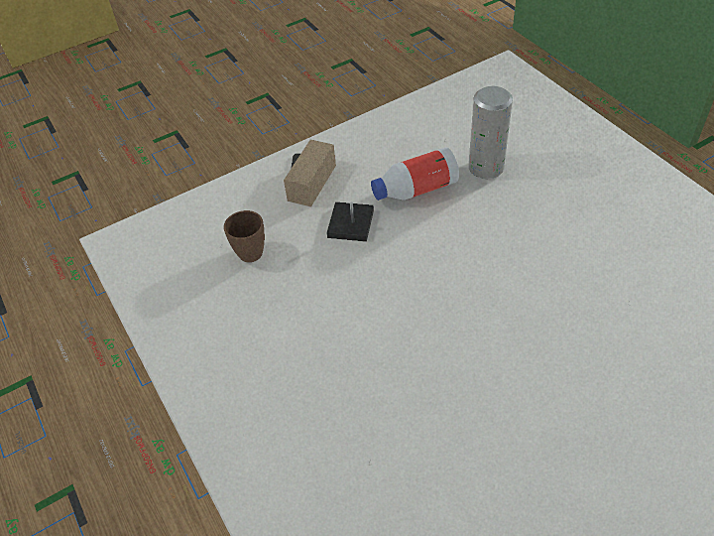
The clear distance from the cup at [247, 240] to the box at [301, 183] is 8cm.
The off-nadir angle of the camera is 40 degrees.
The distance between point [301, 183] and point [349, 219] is 9cm.
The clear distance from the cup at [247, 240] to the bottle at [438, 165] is 17cm.
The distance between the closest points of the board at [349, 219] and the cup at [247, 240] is 9cm.
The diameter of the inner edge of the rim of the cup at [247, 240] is 5cm.
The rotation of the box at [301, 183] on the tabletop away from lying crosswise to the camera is 68 degrees.
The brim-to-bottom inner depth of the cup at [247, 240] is 6cm.
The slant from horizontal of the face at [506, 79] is 0 degrees.
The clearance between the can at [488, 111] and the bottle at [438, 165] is 3cm.
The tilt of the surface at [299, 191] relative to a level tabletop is 90 degrees.
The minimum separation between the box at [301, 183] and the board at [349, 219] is 3cm.
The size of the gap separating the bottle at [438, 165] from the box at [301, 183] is 8cm.
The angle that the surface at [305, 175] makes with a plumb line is 89 degrees.
